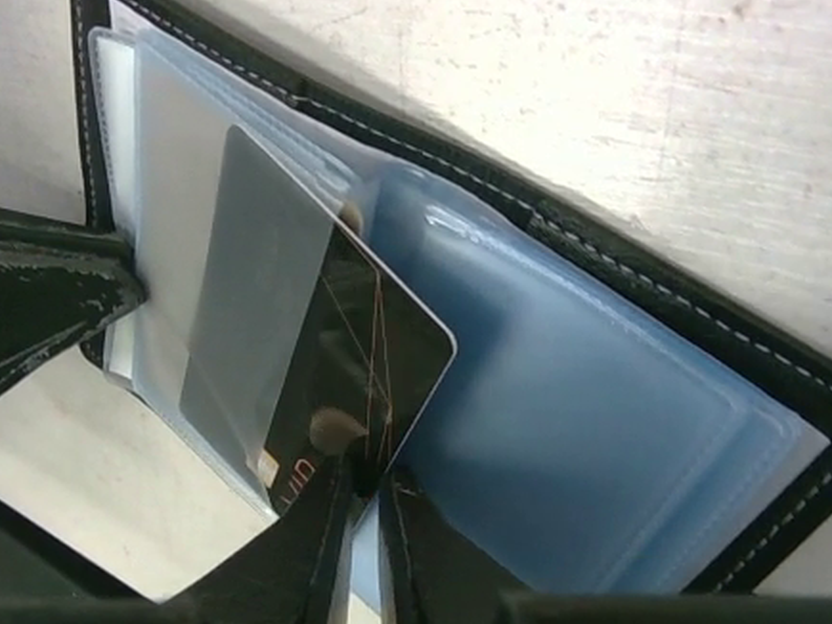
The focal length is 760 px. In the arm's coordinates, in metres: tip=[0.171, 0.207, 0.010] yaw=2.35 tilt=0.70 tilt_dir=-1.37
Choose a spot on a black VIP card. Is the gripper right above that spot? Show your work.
Black VIP card: at (322, 358)
Going straight down, the gripper lands at: (393, 451)
Error right in the picture: about -0.007 m
Error up in the picture: about 0.026 m
Picture right, in the arm's axes = (cos(yaw), sin(yaw)) = (cos(2.35), sin(2.35)) = (-0.703, 0.711)
Picture up, in the arm's axes = (-sin(yaw), cos(yaw)) = (-0.711, -0.703)
Move = error right * picture right + error up * picture up = -0.007 * (-0.703, 0.711) + 0.026 * (-0.711, -0.703) = (-0.014, -0.023) m
New position = tip + move = (0.171, 0.207) + (-0.014, -0.023) = (0.157, 0.184) m
Distance to move = sqrt((-0.014)^2 + (-0.023)^2) = 0.027 m
Lined up (within 0.02 m)? 0.027 >= 0.02, so no
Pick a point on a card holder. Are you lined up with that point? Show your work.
Card holder: at (624, 435)
Going straight down, the gripper lands at: (393, 451)
Error right in the picture: about 0.047 m
Error up in the picture: about 0.028 m
Picture right, in the arm's axes = (cos(yaw), sin(yaw)) = (cos(2.35), sin(2.35)) = (-0.703, 0.711)
Picture up, in the arm's axes = (-sin(yaw), cos(yaw)) = (-0.711, -0.703)
Move = error right * picture right + error up * picture up = 0.047 * (-0.703, 0.711) + 0.028 * (-0.711, -0.703) = (-0.053, 0.014) m
New position = tip + move = (0.171, 0.207) + (-0.053, 0.014) = (0.118, 0.221) m
Distance to move = sqrt((-0.053)^2 + 0.014^2) = 0.055 m
Lined up (within 0.02 m)? 0.055 >= 0.02, so no
